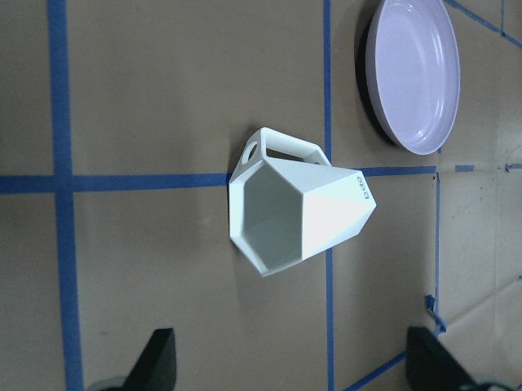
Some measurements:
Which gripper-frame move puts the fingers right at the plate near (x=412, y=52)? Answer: 17.1 cm to the right, then 20.3 cm up, then 32.6 cm forward
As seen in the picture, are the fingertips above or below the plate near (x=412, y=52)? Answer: below
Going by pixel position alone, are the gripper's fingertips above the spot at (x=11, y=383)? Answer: yes
